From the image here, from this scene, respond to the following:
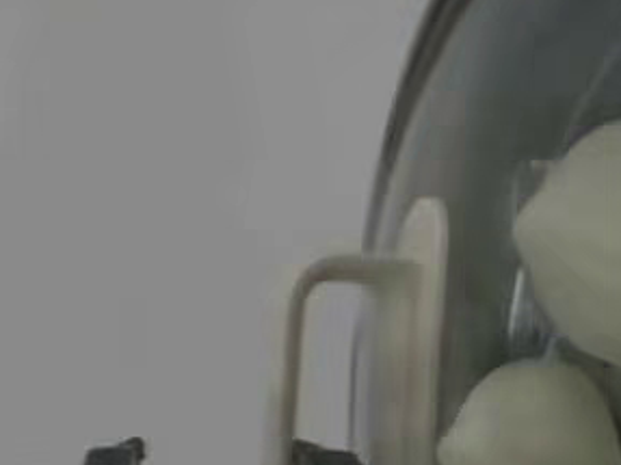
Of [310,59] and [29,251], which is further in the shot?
[310,59]

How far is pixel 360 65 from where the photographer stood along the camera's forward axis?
1.832 feet

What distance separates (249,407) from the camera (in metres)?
0.503

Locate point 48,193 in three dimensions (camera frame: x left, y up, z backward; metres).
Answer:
(0.190, 0.029, -0.498)

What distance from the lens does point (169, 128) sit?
1.717 ft

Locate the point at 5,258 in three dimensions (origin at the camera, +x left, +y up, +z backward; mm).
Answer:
(219, -18, -485)

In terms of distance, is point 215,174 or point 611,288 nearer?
point 611,288

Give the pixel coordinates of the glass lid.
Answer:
(448, 122)

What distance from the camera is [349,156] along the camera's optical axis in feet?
1.780

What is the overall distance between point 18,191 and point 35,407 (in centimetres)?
15.7

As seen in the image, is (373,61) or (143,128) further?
(373,61)

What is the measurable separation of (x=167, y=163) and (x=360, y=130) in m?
0.145

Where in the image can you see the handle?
(293,392)

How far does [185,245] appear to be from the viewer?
0.512 metres

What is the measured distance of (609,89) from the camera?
270mm

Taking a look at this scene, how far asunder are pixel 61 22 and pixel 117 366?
0.261 meters

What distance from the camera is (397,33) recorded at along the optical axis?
57.1cm

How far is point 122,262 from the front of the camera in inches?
19.75

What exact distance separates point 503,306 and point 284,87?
0.288 meters
